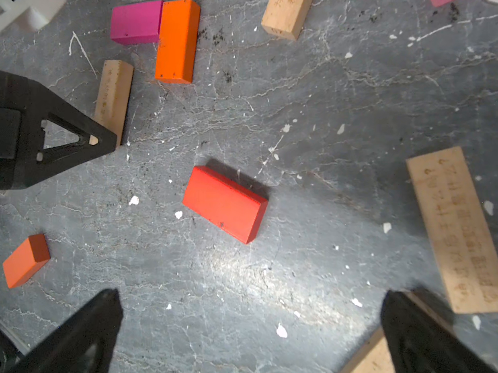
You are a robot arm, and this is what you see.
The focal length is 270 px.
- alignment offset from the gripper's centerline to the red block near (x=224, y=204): Left 2.4 centimeters, down 3.1 centimeters
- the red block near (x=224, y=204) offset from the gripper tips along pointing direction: 9.3 centimeters
